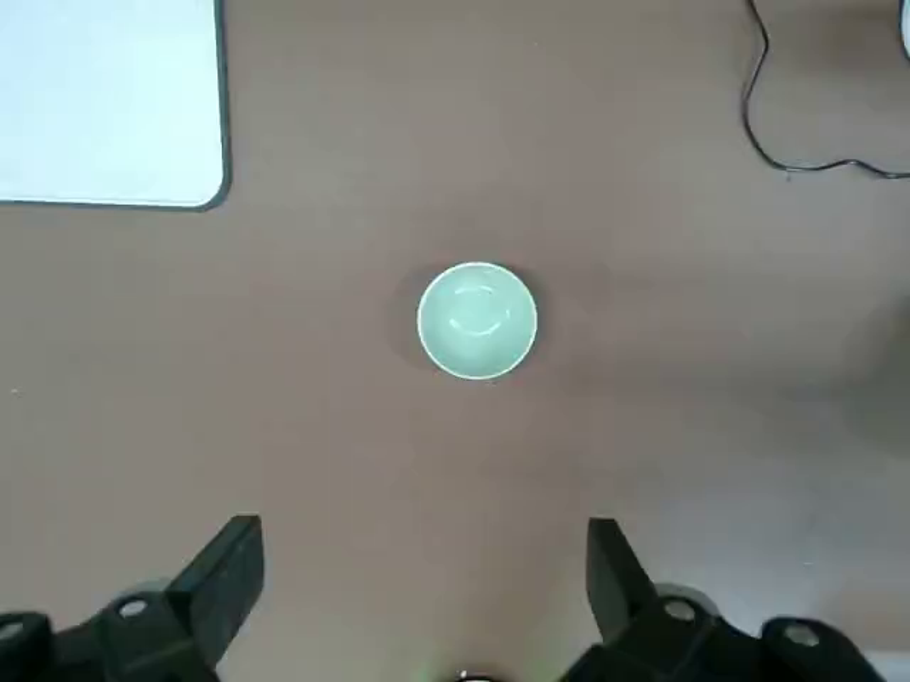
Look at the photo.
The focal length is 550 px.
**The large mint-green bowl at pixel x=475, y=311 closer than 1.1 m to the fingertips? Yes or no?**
yes

